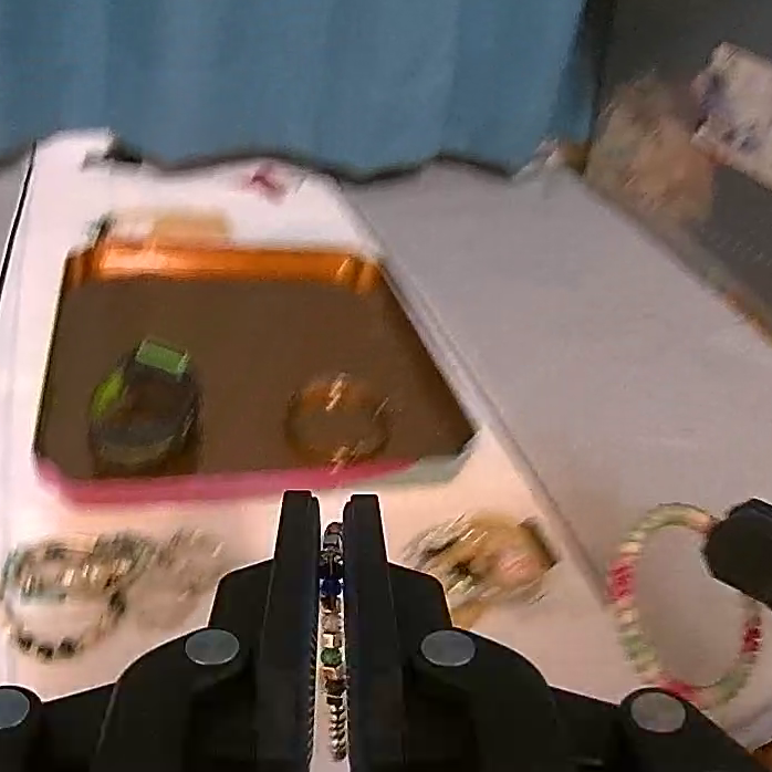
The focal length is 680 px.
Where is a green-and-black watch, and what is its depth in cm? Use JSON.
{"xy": [144, 403], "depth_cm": 37.6}
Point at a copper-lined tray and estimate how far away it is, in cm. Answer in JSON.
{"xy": [228, 261], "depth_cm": 55.3}
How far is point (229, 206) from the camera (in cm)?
65.4
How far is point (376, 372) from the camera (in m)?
0.468
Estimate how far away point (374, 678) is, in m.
0.075
